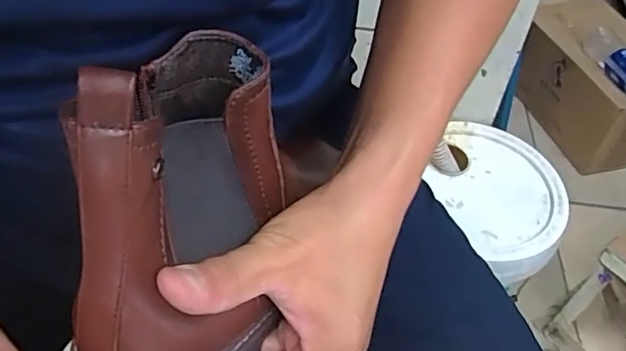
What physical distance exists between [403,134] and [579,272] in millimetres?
1109

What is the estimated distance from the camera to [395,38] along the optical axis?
0.320 meters

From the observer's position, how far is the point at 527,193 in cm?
93.4

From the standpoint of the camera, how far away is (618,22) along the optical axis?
1.472m

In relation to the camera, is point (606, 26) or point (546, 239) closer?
point (546, 239)

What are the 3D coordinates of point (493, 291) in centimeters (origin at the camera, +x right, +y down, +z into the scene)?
(14.4, 9.2, 44.3)

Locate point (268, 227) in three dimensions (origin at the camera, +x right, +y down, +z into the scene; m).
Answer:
(-0.021, 0.025, 0.272)

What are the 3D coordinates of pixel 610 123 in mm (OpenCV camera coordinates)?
(716, -126, 1317)

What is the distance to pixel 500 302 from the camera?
43.9 centimetres

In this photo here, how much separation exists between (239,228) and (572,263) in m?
1.165

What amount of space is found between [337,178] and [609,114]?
49.32 inches

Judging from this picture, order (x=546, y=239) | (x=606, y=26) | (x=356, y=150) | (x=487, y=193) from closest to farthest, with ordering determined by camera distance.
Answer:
(x=356, y=150) → (x=546, y=239) → (x=487, y=193) → (x=606, y=26)

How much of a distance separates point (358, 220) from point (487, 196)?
2.394 feet

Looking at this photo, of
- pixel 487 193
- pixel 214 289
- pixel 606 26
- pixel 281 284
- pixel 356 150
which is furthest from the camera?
pixel 606 26

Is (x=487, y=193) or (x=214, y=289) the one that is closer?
(x=214, y=289)

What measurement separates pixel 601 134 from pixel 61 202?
129.3 cm

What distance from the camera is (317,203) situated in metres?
0.280

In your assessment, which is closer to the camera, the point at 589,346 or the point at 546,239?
the point at 546,239

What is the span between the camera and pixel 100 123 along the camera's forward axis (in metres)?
0.191

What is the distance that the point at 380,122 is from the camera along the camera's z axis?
0.299 m

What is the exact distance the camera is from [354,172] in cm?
28.7

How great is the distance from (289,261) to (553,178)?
0.793 meters

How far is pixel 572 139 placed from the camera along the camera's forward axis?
1.403m
